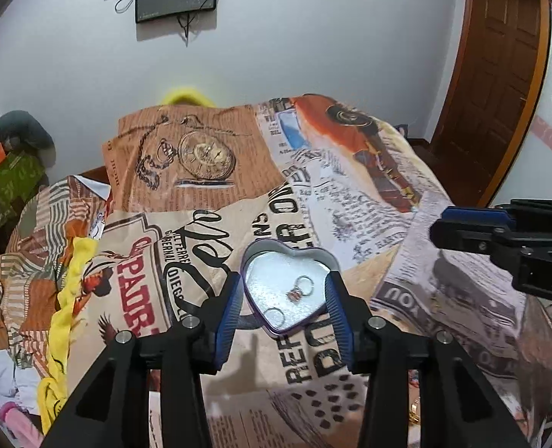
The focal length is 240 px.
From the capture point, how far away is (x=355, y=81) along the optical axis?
50.30 inches

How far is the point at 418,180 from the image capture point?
451mm

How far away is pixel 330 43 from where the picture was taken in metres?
1.048

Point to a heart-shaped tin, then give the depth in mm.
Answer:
(284, 246), 250 mm

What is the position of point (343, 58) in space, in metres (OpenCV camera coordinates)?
(0.408, -1.025, 1.139)

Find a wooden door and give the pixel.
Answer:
[493,88]

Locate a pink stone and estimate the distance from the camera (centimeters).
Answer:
(297, 291), 22.1 centimeters

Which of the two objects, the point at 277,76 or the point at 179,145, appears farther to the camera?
the point at 277,76

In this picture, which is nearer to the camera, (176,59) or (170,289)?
(170,289)

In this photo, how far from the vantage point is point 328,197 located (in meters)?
0.347

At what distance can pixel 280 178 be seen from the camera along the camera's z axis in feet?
1.523

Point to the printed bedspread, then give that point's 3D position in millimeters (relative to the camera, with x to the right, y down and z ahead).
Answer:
[360,202], at (125, -32, 330)

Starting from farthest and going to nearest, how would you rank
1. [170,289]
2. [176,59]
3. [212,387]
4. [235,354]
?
[176,59] > [170,289] > [235,354] > [212,387]

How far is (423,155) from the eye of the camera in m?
1.742

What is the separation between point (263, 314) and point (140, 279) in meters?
0.141

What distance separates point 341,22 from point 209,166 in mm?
1278

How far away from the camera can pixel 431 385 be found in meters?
0.048

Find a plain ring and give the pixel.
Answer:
(274,314)

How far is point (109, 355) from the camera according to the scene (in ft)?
0.181

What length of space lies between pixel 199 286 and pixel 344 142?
48.8cm

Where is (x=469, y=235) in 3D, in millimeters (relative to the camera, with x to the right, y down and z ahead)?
(108, 7, 99)

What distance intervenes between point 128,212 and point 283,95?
119.1 centimetres
